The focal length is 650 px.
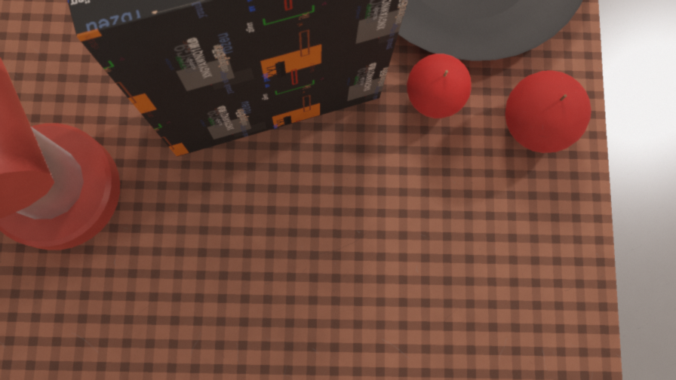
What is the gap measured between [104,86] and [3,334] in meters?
0.251

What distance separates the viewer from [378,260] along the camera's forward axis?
2.038ft

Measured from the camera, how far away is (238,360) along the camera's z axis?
599mm

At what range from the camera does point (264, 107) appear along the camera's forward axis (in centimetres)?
57.5

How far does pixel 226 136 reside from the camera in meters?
0.622

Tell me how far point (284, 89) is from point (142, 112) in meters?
0.118

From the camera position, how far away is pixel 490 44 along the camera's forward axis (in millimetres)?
651

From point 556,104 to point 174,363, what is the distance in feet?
1.364

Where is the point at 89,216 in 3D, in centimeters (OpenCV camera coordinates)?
(-22.2, 2.3, 58.5)

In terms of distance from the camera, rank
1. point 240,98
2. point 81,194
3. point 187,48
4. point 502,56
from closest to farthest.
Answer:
1. point 187,48
2. point 240,98
3. point 81,194
4. point 502,56

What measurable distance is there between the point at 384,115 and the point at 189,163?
19.6cm

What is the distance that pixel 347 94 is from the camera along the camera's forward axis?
2.004ft

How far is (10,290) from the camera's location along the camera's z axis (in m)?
0.604

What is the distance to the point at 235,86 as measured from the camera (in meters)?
0.507

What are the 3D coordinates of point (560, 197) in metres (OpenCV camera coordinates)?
(0.218, 0.008, 0.640)

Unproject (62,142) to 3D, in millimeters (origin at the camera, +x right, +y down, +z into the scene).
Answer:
(-251, -44, 598)

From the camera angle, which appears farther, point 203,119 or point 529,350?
point 529,350

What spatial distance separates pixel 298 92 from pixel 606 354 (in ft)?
1.228

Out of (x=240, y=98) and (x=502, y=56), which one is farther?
(x=502, y=56)

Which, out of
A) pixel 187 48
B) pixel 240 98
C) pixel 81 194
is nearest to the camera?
pixel 187 48

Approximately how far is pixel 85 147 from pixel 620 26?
1341 millimetres

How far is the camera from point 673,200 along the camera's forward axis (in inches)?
57.34

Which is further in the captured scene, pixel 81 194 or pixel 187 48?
pixel 81 194
